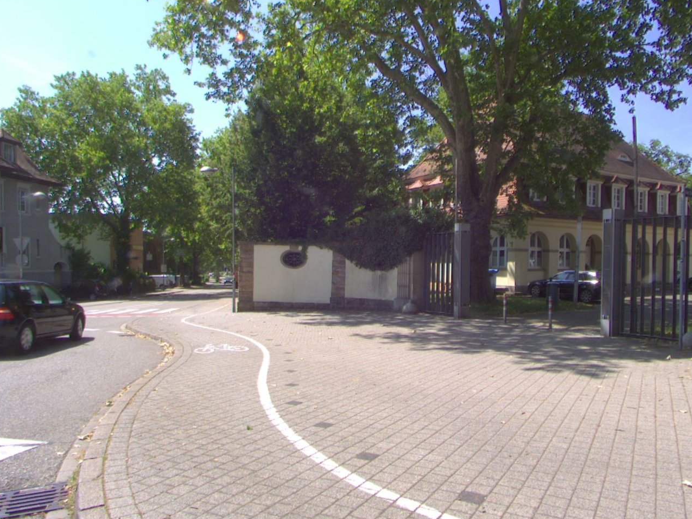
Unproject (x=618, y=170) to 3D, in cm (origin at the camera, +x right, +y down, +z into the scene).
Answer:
(1766, -550, 3424)

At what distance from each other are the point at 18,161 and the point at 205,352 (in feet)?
124

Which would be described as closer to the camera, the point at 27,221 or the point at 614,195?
the point at 614,195

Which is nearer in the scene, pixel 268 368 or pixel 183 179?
pixel 268 368

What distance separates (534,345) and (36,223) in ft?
131

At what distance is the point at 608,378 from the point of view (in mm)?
7493

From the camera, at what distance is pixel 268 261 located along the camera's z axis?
22234mm

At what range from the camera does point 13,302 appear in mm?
10122

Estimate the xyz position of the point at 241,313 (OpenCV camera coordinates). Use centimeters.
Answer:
(-406, 204, 2097)

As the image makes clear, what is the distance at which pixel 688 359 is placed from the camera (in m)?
9.35

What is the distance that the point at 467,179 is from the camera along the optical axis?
66.7ft

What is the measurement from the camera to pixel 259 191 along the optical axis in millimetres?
23420

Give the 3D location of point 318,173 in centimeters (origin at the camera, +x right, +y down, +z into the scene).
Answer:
(-111, -340, 2232)

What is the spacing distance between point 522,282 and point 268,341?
20.1m

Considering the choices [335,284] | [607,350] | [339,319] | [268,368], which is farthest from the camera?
[335,284]

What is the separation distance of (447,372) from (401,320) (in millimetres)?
9010

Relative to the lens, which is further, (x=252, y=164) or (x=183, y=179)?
(x=183, y=179)

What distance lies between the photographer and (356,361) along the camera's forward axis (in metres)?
9.09

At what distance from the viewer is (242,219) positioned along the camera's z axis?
24.8 meters

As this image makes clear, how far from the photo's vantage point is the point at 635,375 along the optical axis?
305 inches

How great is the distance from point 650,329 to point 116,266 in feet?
146

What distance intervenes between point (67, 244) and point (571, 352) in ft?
148

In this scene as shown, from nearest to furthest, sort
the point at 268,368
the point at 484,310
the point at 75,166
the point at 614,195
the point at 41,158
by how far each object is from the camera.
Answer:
the point at 268,368 → the point at 484,310 → the point at 614,195 → the point at 75,166 → the point at 41,158
